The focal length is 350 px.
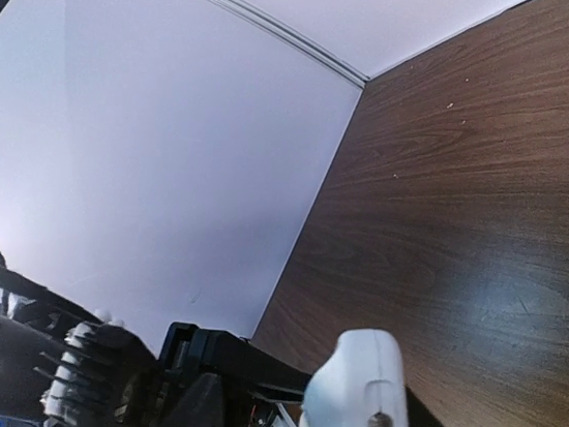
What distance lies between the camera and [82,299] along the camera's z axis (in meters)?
0.685

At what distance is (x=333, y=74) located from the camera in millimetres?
867

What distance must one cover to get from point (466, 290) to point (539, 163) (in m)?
0.150

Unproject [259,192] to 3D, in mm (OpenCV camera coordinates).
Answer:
(-58, -48, 807)

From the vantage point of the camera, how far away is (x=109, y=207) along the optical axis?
704 millimetres

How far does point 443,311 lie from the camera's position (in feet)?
1.082

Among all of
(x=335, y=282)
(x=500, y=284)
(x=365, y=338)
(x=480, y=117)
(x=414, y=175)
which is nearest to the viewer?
(x=365, y=338)

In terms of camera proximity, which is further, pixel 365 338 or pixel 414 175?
pixel 414 175

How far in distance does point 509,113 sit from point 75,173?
803mm

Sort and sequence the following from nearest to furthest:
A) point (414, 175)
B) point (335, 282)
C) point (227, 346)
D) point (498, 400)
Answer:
point (227, 346) → point (498, 400) → point (414, 175) → point (335, 282)

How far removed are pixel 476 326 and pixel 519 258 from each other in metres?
0.075

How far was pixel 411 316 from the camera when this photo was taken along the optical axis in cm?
36.9

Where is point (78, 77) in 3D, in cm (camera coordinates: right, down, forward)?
(-47.7, -31.0, 66.9)

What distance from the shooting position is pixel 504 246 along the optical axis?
0.294 metres

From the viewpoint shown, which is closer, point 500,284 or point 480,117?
point 500,284

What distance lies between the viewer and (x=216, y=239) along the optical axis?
77.9cm

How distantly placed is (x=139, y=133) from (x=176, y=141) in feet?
0.286

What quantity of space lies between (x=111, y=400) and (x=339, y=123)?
855mm

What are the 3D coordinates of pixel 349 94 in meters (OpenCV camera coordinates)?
(0.170, -0.313, 0.879)

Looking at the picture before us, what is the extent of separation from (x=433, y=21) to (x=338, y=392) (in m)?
0.707

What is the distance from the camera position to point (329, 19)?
28.33 inches

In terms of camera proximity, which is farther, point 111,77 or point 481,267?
point 111,77

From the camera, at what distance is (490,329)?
0.267 m
